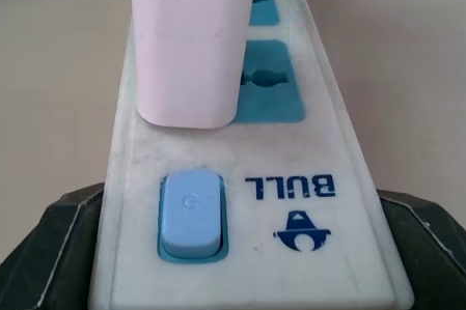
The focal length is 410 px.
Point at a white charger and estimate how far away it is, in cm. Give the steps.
Position in the image: (189, 15)
Edges: (132, 20), (248, 20)
Span in the image = 248 - 132 = 116 px
Actual span ≈ 2.2 cm
Depth = focal length * actual span / span in the image = 410 * 2.2 / 116 = 7.8 cm
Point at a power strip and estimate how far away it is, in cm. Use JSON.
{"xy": [231, 222], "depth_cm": 7.8}
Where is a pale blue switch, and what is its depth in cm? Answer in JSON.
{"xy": [191, 213], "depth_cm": 7.6}
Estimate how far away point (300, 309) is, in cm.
6.8
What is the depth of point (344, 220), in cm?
7.7
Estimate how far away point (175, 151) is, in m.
0.09
